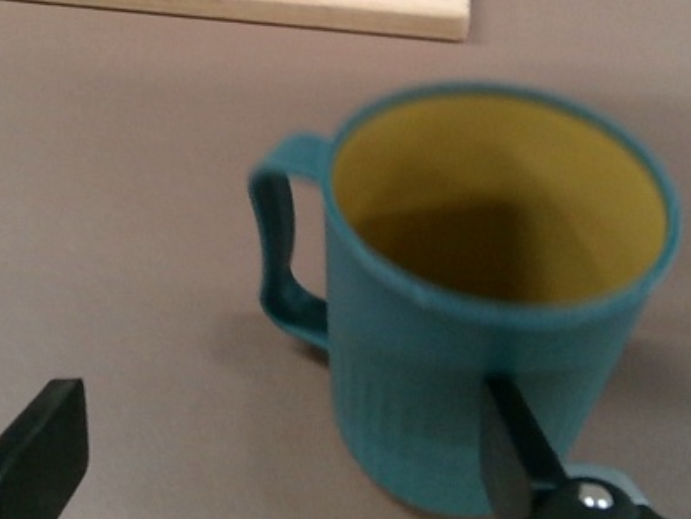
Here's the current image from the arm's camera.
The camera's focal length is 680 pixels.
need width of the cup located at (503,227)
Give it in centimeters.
9.6 centimeters

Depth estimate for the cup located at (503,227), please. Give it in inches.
7.7 inches

